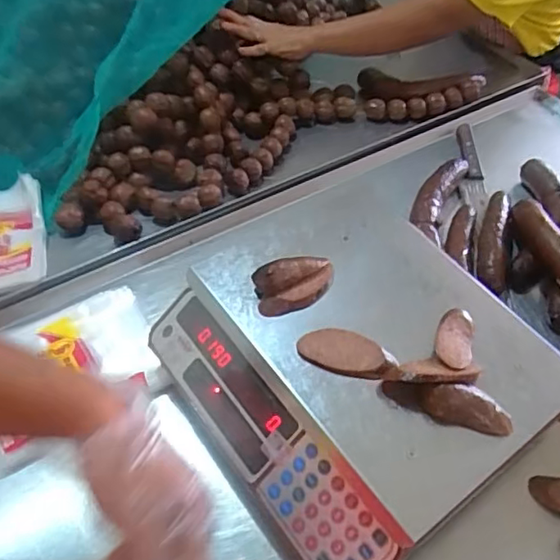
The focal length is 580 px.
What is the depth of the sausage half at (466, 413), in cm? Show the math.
Edges: (420, 396), (510, 417)
Real size ≈ 8.6 cm
Size in the image = √((510 - 420)² + (417 - 396)²) = 92 px
Distance from the camera = focal length × real size / size in the image = 580 × 8.6 / 92 = 54.2 cm
